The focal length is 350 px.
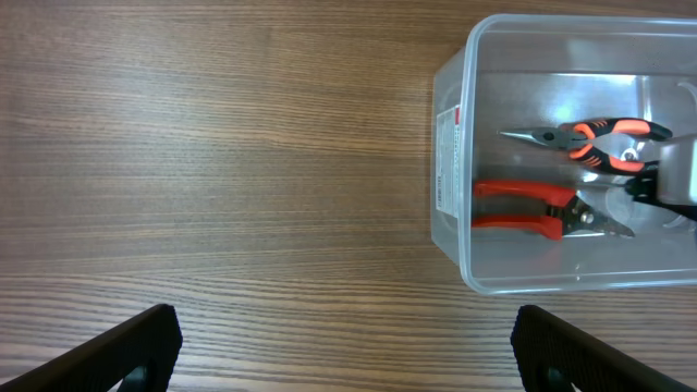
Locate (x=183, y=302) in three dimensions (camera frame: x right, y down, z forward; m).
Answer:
(-0.151, 0.096, 0.317)

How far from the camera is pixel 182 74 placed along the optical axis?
297mm

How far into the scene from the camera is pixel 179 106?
0.299 meters

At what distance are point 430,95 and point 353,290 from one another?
195 mm

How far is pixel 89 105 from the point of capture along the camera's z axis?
0.291 m

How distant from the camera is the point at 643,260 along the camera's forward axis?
36.7cm

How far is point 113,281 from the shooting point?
1.012 feet

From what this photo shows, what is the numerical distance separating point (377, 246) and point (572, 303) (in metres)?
0.217

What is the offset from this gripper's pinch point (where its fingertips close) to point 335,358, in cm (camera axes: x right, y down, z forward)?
(-1.3, 12.3, 24.4)

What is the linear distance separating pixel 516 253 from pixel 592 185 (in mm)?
103

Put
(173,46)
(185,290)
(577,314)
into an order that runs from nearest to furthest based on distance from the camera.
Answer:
(173,46), (185,290), (577,314)

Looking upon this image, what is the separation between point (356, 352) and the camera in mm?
341

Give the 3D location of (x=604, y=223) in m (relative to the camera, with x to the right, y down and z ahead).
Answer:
(0.254, 0.028, 0.349)

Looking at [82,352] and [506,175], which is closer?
[82,352]

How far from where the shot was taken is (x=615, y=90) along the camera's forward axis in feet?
1.126

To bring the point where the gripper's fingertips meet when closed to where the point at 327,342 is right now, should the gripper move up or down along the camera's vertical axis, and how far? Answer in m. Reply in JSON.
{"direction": "down", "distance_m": 0.106}

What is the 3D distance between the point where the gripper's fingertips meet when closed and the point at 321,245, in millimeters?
232

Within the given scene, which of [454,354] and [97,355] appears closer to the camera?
[97,355]

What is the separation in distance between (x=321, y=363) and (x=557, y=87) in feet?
1.140

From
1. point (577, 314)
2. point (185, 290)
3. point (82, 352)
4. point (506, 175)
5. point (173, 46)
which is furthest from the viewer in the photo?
point (577, 314)

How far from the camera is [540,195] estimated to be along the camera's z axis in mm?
328

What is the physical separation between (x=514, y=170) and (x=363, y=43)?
186 mm

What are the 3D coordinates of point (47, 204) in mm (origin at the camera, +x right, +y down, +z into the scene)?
(-256, 7, 296)

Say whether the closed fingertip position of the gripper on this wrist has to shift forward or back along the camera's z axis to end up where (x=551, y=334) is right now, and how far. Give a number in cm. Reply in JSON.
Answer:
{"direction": "back", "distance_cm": 1.8}

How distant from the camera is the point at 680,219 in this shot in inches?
14.41

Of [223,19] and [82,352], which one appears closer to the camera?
[82,352]

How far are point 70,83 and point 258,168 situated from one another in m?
0.166
